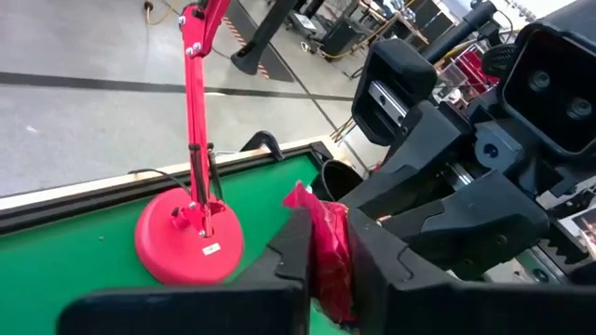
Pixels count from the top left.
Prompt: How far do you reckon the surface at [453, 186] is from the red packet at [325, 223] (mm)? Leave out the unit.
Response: 91

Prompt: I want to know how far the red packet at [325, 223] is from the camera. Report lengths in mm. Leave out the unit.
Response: 92

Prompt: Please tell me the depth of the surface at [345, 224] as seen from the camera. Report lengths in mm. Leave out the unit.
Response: 96

